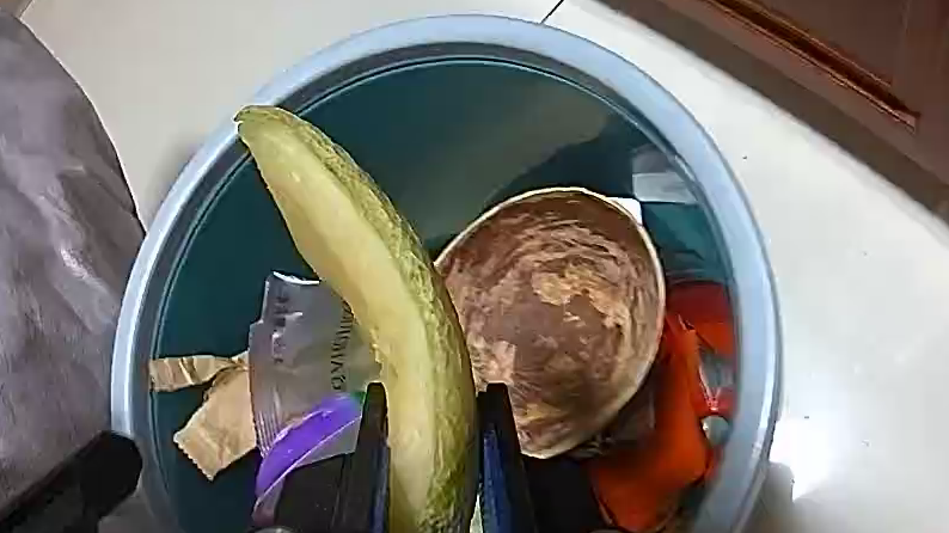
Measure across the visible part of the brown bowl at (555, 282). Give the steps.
Real span ~ 9.2 cm
Edge pixels: (524, 195), (604, 424)
Span in the image = sqrt((604 - 524)**2 + (424 - 195)**2) = 243 px
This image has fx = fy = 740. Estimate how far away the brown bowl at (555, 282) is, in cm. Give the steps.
Distance = focal length * real span / span in the image = 740 * 9.2 / 243 = 28.0 cm
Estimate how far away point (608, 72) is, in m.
0.219
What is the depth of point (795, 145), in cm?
60.4
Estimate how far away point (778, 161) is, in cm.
60.8
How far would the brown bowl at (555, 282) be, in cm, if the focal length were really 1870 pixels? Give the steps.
Distance = focal length * real span / span in the image = 1870 * 9.2 / 243 = 70.8 cm
